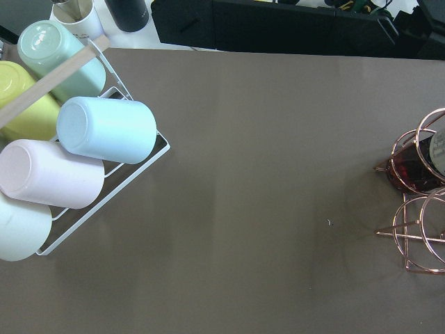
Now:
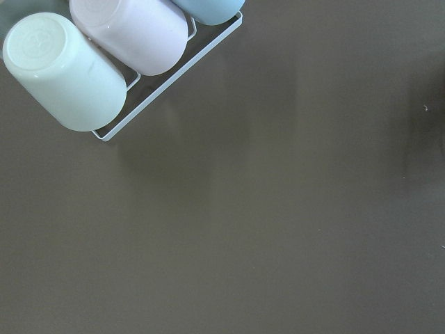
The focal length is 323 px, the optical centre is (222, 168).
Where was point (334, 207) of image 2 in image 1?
[246, 317]
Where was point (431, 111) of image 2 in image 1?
[334, 225]
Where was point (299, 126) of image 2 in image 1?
[216, 239]
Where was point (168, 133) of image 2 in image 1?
[100, 247]
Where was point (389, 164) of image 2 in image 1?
[297, 275]
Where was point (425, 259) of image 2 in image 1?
out of view
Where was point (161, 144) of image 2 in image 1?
[94, 257]
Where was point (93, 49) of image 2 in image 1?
[14, 204]
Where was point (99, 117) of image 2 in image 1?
[22, 252]
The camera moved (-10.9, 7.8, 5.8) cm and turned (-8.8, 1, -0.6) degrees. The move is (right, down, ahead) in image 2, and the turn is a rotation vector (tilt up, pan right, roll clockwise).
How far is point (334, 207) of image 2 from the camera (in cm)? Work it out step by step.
Match in image 1: (246, 317)
Lens distortion: small
With the camera's turn undone = (246, 317) rotated by (8.8, -1, 0.6) degrees = (238, 260)
Shift in x = 238 - 334 = -96 px
Pixels from centre = 238 - 222 = 16 px
Depth = (focal length * move right - pixels from centre * move ahead) / shift = (323 * (-10.9) - 16 * 5.8) / (-96) = (-3520.7 - 92.8) / (-96) = -3613.5 / (-96) = 37.6 cm
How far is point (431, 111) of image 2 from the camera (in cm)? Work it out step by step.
Match in image 1: (334, 225)
Lens distortion: small
With the camera's turn undone = (334, 225) rotated by (8.8, -1, 0.6) degrees = (326, 176)
Shift in x = 326 - 431 = -105 px
Pixels from centre = 326 - 222 = 104 px
Depth = (focal length * move right - pixels from centre * move ahead) / shift = (323 * (-10.9) - 104 * 5.8) / (-105) = (-3520.7 - 603.2) / (-105) = -4123.9 / (-105) = 39.3 cm
